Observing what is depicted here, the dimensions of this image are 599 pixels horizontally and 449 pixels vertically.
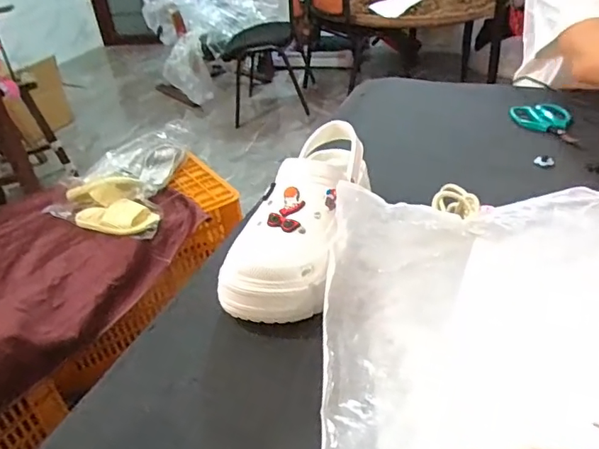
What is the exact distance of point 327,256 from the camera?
472mm

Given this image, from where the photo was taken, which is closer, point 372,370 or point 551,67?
point 372,370

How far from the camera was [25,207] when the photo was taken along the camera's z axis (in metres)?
1.96

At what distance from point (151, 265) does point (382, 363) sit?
40.78 inches

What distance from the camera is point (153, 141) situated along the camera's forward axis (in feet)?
5.27

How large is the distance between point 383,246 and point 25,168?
1806 mm

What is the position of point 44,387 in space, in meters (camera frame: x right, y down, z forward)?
(-0.597, 0.382, 1.201)

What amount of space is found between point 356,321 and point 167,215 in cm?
99.8

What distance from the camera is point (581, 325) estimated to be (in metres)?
0.35

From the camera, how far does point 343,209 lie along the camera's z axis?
47.9 centimetres

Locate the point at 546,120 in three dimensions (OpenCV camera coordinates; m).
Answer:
(0.385, -0.162, 0.802)

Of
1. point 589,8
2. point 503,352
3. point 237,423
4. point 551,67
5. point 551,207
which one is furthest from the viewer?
point 551,67

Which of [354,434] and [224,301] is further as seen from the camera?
[224,301]

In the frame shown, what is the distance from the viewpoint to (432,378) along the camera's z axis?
1.360 ft

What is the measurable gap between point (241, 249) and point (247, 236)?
0.02 m

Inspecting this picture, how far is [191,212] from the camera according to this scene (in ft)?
4.60

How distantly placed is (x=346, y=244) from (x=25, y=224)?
1.24m

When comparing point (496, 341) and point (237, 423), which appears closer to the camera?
point (496, 341)

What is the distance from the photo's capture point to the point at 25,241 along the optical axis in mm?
1423

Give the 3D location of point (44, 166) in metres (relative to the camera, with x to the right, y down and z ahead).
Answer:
(-1.195, -0.274, 2.404)

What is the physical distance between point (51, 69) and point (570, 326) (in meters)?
2.34

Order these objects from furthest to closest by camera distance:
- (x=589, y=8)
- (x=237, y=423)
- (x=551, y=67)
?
(x=551, y=67)
(x=589, y=8)
(x=237, y=423)

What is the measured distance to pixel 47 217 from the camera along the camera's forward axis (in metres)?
1.40
